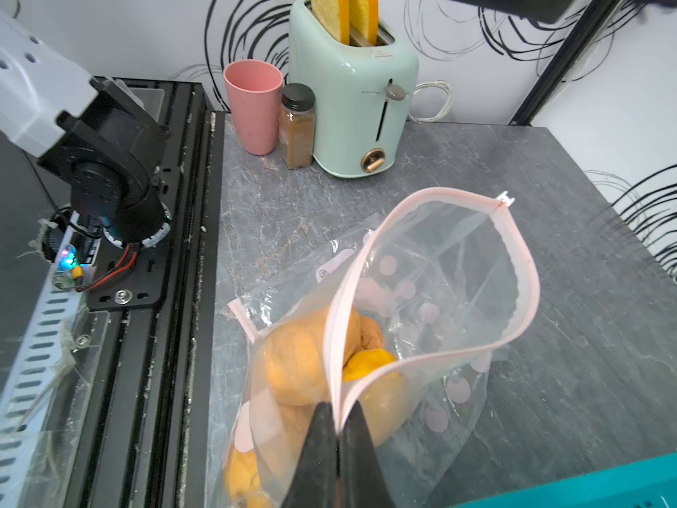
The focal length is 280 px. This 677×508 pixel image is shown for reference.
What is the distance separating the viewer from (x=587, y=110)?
1.912 ft

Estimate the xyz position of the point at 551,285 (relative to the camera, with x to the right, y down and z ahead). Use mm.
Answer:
(310, 43, 415)

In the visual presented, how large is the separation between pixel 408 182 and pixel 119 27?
50.9cm

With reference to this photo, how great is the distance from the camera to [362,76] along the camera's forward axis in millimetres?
331

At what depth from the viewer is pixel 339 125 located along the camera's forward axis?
376 millimetres

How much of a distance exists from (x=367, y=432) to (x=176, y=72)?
0.618 metres

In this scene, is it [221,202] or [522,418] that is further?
[221,202]

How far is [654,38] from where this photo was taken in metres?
0.484

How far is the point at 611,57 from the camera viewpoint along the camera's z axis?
0.543 meters

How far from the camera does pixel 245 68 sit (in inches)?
15.63

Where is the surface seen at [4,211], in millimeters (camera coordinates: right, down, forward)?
(-393, -46, 329)

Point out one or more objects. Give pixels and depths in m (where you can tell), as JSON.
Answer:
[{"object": "mint toaster", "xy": [355, 96], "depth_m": 0.344}, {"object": "bag", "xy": [435, 264]}]

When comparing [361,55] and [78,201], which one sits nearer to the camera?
[78,201]

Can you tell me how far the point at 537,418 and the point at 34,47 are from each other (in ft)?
1.818

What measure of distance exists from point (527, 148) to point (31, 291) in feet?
2.659

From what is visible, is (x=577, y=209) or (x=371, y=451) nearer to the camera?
(x=371, y=451)

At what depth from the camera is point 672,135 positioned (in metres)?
0.467

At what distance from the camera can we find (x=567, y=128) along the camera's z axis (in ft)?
2.024
